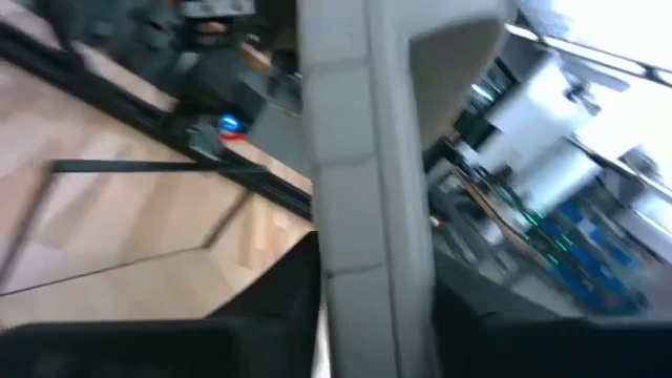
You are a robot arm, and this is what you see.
Does pixel 437,234 fall at a range of less than 590 cm from the camera? Yes or no?
yes
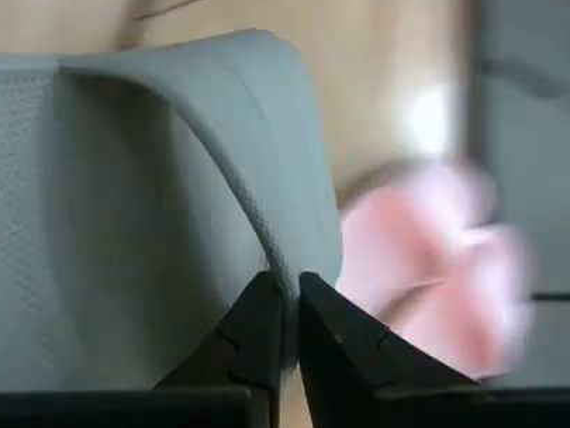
Does pixel 342,155 fall at a range of less than 21 cm from the camera? Yes or no?
no
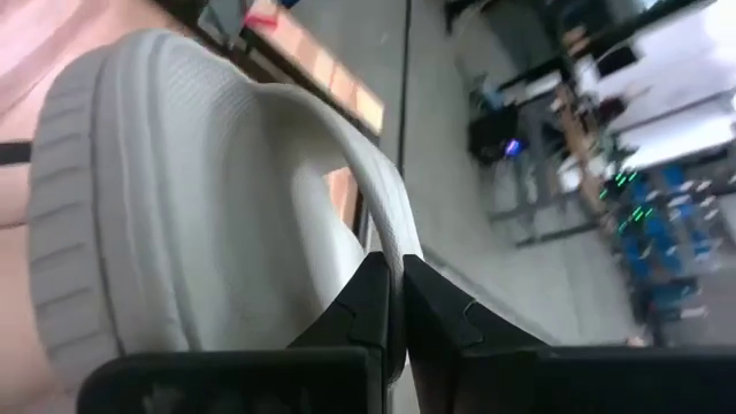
Does pixel 449,176 fall at a range of less than 600 cm from the camera? Yes or no?
yes
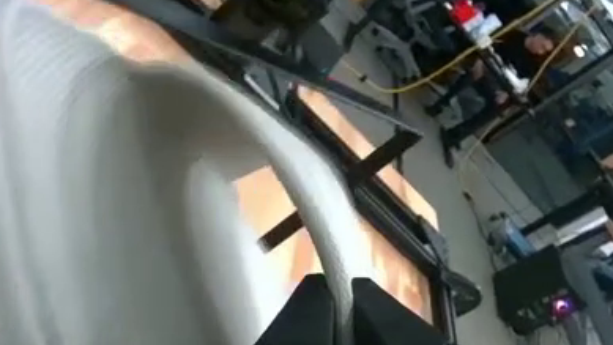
Does pixel 457,24 fall at a range of less than 700 cm from the camera? Yes or no?
yes
